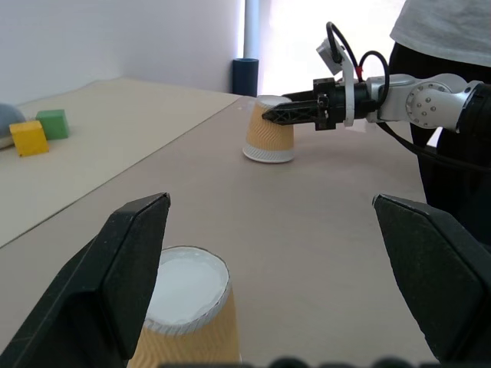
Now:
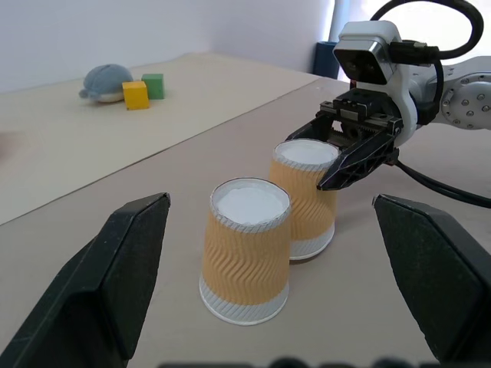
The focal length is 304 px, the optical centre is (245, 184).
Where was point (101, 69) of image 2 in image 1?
out of view
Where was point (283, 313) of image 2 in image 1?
out of view
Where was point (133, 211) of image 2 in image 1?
on the gripper
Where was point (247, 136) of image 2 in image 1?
[170, 172]
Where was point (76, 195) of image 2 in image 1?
out of view
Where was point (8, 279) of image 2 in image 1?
out of view
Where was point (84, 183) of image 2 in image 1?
out of view
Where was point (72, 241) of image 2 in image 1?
out of view
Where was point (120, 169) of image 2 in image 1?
[11, 240]
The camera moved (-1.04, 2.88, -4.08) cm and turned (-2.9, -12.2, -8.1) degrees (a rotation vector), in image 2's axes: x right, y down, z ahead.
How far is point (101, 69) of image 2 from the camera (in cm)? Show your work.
In image 1: out of view, so can't triangulate
Estimated depth ~ 53.8 cm
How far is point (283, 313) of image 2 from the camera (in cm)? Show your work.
In image 1: out of view, so can't triangulate
Estimated depth ~ 21.5 cm
